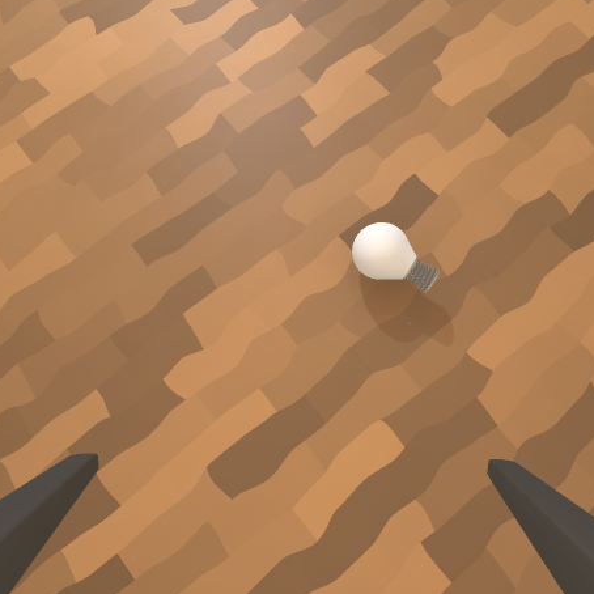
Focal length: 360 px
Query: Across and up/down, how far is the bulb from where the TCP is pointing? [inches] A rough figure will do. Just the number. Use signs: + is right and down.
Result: +2, -2
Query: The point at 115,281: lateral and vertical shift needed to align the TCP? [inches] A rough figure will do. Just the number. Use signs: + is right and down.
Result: -4, -1
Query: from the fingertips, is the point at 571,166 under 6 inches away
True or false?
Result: False
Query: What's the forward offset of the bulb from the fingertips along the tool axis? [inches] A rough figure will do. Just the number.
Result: 3
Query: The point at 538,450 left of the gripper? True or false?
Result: False
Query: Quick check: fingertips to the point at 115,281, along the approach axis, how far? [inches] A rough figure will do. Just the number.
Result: 4
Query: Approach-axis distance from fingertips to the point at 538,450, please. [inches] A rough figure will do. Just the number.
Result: 2
